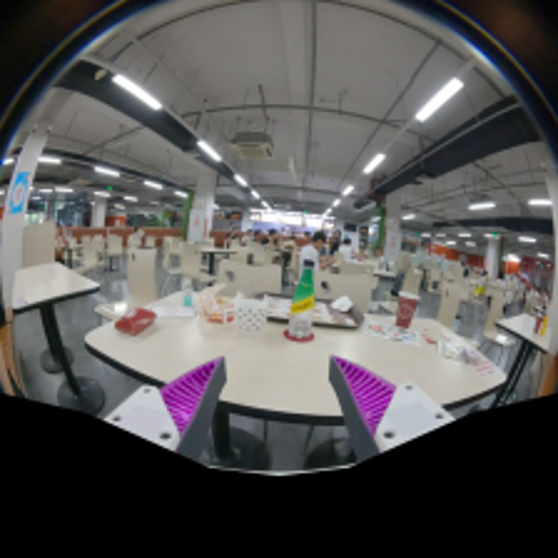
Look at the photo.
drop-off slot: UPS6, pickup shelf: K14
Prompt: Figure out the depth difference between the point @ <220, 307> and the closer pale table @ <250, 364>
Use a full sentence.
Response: Subtracting the depth of the pale table @ <250, 364> from that of the point @ <220, 307> gives 9.1 inches.

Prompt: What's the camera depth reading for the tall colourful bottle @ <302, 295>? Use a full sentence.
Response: The distance between the camera and the tall colourful bottle @ <302, 295> comes out to 22.5 inches.

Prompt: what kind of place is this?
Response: a large canteen or food court

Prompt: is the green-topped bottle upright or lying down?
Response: The bottle is standing upright.

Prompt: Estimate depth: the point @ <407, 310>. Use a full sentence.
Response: Measured from the camera, the point @ <407, 310> is 27.5 inches away.

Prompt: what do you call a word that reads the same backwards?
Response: a palindrome

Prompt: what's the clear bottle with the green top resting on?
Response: It's resting on a round red coaster-like piece on the table.

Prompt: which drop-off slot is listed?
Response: UPS6

